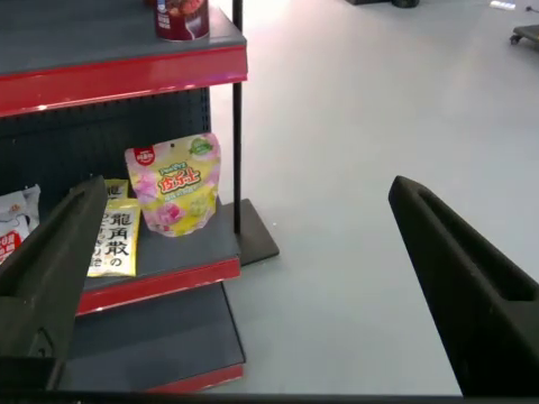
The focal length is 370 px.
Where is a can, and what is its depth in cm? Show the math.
Pixel: (188, 29)
Edge pixels: (155, 20), (208, 20)
Size in the image = 208 - 155 = 53 px
Actual size ~ 5.9 cm
Distance from the camera = focal length * actual size / size in the image = 370 * 5.9 / 53 = 41.2 cm
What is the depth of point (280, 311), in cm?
121.5
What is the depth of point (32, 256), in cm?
9.0
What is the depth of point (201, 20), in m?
0.417
